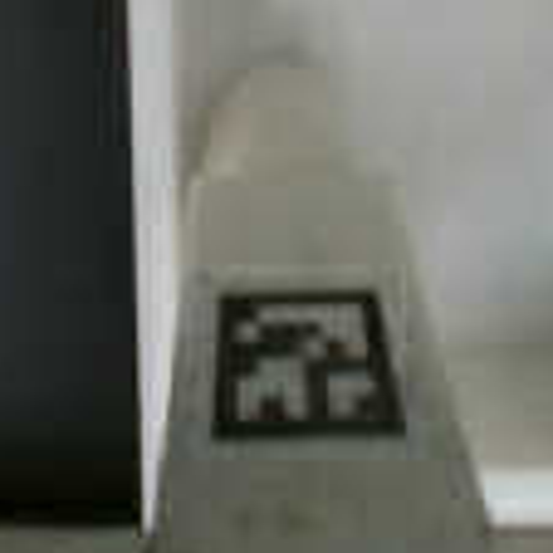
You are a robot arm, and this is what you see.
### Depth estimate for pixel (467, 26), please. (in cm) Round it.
15 cm.

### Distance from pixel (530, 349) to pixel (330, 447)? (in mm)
104 mm.

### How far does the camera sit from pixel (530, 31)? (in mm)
149 mm.

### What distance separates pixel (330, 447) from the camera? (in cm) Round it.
7 cm.

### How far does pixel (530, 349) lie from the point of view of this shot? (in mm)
166 mm.

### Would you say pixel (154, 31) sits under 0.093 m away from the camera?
Nope.

